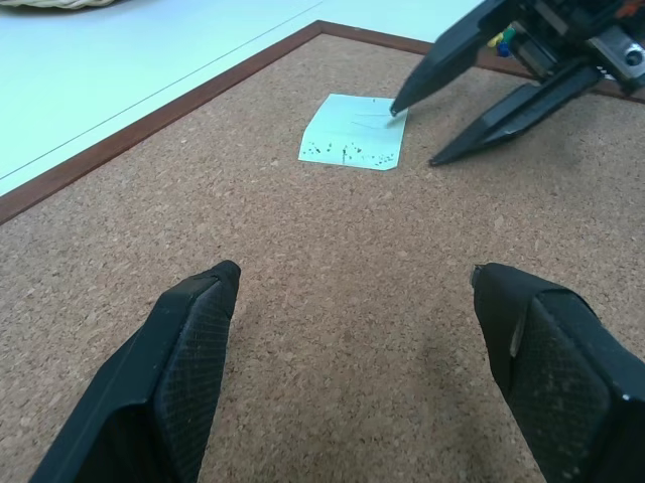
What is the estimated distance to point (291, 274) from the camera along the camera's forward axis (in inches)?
6.07

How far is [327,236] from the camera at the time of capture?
16.7 centimetres

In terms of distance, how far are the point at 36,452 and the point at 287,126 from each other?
7.20 inches

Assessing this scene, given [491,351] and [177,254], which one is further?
[177,254]

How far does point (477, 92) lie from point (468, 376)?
0.629 feet

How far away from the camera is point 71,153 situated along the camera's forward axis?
0.718ft

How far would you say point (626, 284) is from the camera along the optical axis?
0.474ft

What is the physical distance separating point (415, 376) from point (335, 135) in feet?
0.46

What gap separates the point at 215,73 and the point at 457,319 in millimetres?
245

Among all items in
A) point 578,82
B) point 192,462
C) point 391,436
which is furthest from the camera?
point 578,82

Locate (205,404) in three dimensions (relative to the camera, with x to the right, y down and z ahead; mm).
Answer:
(-24, 33, 80)

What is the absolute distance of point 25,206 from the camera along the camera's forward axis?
7.34 inches

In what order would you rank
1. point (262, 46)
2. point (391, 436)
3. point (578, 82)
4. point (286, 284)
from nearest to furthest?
point (391, 436), point (286, 284), point (578, 82), point (262, 46)

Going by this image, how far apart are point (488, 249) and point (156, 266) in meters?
0.13

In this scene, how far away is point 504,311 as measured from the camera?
3.29 inches

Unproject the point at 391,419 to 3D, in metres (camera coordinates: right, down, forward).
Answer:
(0.020, 0.052, 0.116)

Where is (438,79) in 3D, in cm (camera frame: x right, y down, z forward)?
(6.1, -8.6, 20.5)

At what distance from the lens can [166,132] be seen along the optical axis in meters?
0.23

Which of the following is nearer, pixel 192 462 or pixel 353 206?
pixel 192 462

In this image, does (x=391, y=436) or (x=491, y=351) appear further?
(x=391, y=436)

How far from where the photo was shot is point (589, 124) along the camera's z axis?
21.7 centimetres

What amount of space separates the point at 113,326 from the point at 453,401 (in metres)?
0.12

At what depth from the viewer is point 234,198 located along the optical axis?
0.611ft
